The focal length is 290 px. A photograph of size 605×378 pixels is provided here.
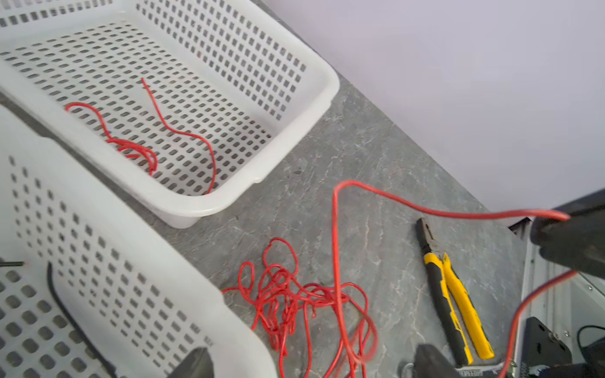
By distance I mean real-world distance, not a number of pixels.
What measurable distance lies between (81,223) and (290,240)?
19.8cm

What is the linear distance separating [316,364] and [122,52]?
407 mm

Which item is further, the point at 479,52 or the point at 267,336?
the point at 479,52

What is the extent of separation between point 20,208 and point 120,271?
90 millimetres

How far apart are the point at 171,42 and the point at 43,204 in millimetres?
301

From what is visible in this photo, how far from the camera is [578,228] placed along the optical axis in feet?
0.363

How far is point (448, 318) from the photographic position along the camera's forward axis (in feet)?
1.113

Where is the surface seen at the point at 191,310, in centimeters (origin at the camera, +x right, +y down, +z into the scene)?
(-6.1, 6.2, 16.1)

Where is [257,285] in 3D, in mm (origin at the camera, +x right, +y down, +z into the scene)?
(-44, 89, 287)

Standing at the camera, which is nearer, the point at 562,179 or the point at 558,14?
the point at 558,14

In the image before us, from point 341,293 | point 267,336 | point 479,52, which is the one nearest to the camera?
point 267,336

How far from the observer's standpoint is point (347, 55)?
0.615m

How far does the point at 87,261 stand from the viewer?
190 mm

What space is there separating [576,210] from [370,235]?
26.8cm

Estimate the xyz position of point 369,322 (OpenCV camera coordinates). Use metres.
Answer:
(0.073, 0.134, 0.309)

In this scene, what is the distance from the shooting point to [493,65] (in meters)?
0.485

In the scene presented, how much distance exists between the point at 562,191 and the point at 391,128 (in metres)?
0.315

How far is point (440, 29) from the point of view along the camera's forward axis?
19.88 inches

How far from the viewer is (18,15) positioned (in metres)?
0.324

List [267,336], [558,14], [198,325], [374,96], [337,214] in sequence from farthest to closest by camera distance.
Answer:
[374,96] → [558,14] → [337,214] → [267,336] → [198,325]

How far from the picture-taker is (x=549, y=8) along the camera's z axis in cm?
42.0

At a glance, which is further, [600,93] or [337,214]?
[600,93]

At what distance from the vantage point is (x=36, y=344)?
20.1cm
